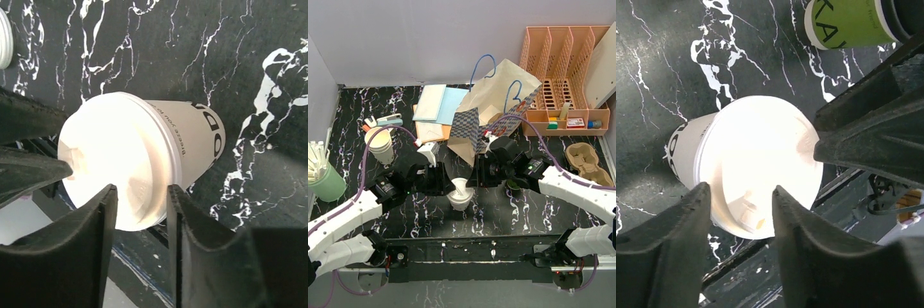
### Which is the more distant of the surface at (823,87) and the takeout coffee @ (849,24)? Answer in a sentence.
Checking the surface at (823,87) against the takeout coffee @ (849,24), the farther from the camera turns out to be the surface at (823,87).

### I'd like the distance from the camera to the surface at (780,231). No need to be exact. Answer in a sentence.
The picture puts the surface at (780,231) at a depth of 12cm.

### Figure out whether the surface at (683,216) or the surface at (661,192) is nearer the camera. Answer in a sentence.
Between the surface at (683,216) and the surface at (661,192), the nearer to the camera turns out to be the surface at (683,216).

